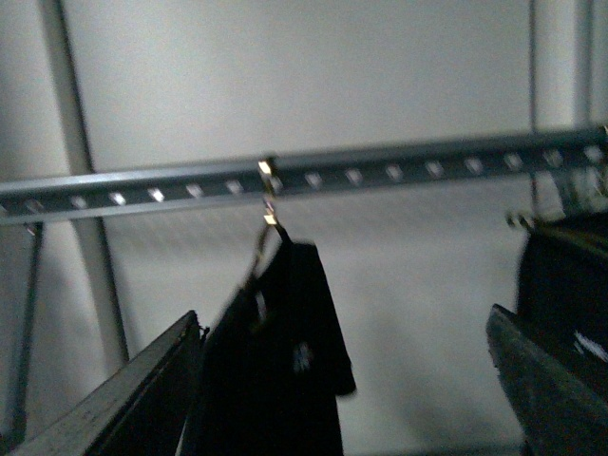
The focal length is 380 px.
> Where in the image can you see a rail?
<380, 173>
